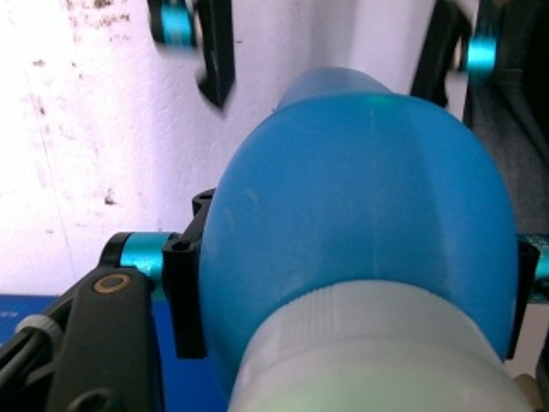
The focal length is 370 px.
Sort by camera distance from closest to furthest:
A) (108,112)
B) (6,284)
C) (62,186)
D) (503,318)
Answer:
(503,318), (108,112), (62,186), (6,284)

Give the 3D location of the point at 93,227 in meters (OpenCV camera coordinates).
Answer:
(-0.139, 0.017, 0.296)

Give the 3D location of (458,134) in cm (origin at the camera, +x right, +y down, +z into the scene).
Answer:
(3.7, -1.4, 7.1)

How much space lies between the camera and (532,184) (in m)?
0.32

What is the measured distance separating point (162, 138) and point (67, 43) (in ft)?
0.27

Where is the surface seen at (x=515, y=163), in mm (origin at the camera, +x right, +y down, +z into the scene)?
(221, -39, 324)

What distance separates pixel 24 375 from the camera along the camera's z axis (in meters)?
0.06

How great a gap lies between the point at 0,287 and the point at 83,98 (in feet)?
0.59

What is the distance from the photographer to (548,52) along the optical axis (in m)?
0.28

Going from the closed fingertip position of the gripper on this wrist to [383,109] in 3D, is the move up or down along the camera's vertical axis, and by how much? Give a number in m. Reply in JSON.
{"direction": "up", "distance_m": 0.025}

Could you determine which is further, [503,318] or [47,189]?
[47,189]

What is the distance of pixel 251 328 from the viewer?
0.221 ft

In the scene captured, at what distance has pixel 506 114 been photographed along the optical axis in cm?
32.6

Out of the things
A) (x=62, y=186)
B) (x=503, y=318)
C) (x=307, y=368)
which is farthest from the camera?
(x=62, y=186)

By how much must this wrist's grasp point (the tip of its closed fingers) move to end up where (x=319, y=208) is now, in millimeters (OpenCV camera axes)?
(-10, -6, -45)

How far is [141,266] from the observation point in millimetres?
86

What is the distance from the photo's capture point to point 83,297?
70mm

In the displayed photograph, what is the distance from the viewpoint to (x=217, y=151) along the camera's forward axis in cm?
26.9

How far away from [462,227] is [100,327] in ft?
0.21

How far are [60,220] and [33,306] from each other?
0.244 ft

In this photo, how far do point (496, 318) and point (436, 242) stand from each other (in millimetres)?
20

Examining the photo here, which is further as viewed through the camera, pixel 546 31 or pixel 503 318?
pixel 546 31

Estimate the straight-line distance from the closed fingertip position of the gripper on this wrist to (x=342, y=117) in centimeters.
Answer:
4.7

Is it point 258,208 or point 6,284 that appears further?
point 6,284

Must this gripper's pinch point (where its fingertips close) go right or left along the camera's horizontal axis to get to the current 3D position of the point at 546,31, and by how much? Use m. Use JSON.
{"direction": "right", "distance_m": 0.200}

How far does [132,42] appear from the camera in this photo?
0.812ft

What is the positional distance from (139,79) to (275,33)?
0.10 meters
